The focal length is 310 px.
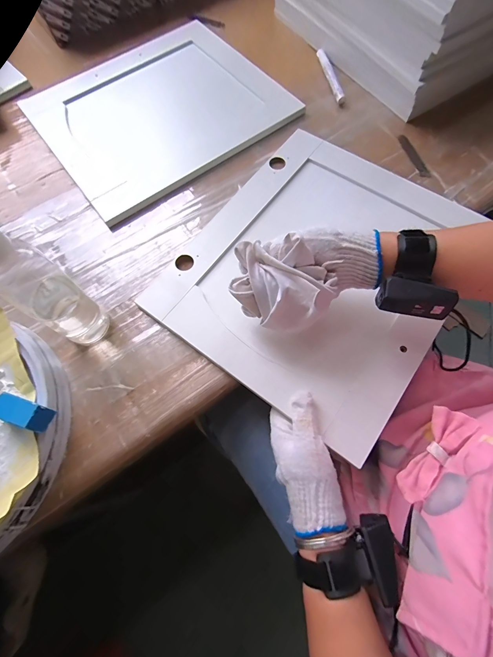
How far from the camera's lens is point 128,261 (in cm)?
44.7

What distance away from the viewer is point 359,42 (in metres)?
0.52

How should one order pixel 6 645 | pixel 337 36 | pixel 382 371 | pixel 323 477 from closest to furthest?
pixel 323 477, pixel 382 371, pixel 337 36, pixel 6 645

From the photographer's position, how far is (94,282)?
43.4cm

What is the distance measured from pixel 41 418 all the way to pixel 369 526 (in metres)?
0.34

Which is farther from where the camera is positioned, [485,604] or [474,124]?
[474,124]

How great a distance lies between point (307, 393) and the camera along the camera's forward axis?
13.64 inches

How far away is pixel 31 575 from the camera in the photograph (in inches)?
28.89

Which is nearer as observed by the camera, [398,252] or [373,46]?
[398,252]

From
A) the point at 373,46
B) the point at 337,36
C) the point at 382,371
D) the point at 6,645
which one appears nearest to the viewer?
the point at 382,371

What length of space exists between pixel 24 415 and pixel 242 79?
0.64 meters

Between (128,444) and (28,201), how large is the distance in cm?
41.4

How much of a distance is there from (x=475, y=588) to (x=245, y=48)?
87.6 cm

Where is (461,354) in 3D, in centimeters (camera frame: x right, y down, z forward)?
(45.5, 5.6, 65.9)

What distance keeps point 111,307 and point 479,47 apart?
730 millimetres

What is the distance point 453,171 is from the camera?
0.48 m

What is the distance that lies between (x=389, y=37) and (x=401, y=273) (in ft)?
1.38

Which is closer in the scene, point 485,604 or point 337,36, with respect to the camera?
point 485,604

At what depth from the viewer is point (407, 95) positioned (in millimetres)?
492

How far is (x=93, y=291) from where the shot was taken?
1.402 feet

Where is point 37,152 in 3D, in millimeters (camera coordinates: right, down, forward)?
(-350, -295, 520)

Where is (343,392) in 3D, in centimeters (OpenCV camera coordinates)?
(11.3, 7.5, 36.3)

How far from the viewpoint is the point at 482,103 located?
0.53 m
